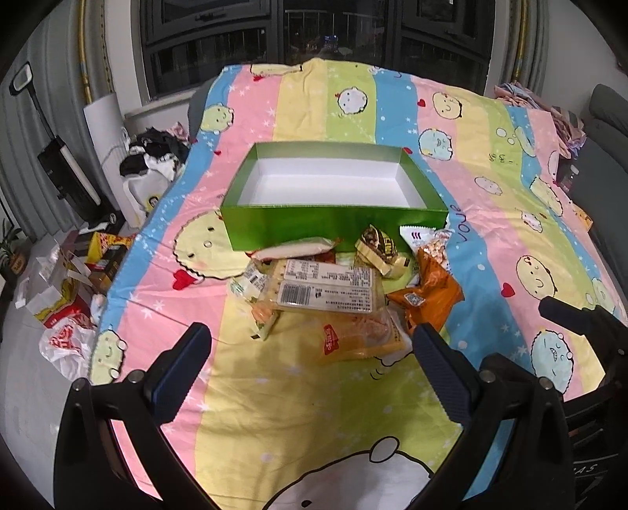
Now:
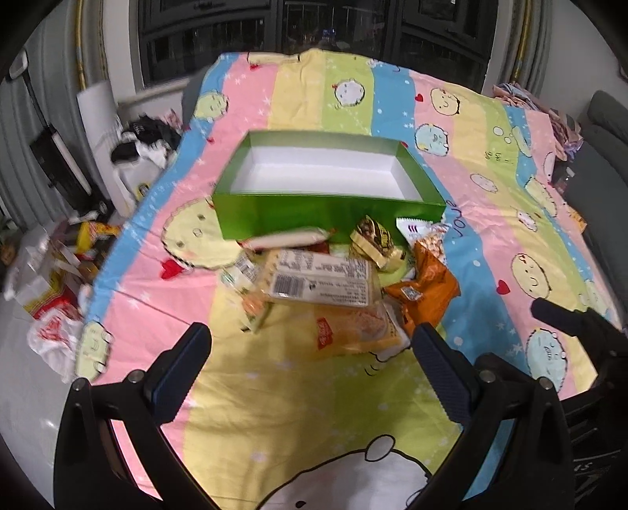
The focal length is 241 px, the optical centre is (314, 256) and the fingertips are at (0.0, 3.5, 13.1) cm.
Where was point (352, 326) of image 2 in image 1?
[357, 332]
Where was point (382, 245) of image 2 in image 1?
[386, 253]
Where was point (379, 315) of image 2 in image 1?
[383, 321]
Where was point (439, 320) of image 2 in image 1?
[442, 324]
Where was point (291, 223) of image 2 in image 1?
[297, 233]
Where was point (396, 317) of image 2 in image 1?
[401, 323]
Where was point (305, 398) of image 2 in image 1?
[313, 402]
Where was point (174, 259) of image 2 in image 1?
[185, 270]
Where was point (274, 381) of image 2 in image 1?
[284, 385]
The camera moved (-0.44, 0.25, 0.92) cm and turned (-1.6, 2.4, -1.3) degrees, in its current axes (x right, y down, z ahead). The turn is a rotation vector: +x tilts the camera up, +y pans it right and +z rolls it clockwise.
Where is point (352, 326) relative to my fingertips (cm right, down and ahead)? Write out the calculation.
Match in image 1: (357, 332)
Lens distortion: small
With the camera's turn undone = (357, 332) rotated by (1.6, -2.4, 1.3) degrees = (345, 325)
Shift in x = 345 - 352 = -7 px, too small to triangulate
Depth ~ 20.2 cm
Right of the camera ~ 3.3 cm
Down from the camera ~ 6.1 cm
From the fingertips = (right, down, depth) - fingertips = (3.3, 6.1, 20.2) - (0.0, 3.5, 13.1) = (3.3, 2.6, 7.1) cm
Between the fingers? no
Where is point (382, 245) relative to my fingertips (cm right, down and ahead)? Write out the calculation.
Match in image 1: (386, 253)
Lens distortion: small
With the camera's turn undone = (386, 253) rotated by (1.6, -2.4, 1.3) degrees = (375, 248)
Shift in x = 375 - 382 = -7 px, too small to triangulate
Depth ~ 24.5 cm
Right of the camera ~ 7.1 cm
Down from the camera ~ -1.2 cm
From the fingertips = (right, down, depth) - fingertips = (7.1, -1.2, 24.5) - (0.0, 3.5, 13.1) = (7.1, -4.7, 11.4) cm
Between the fingers? no
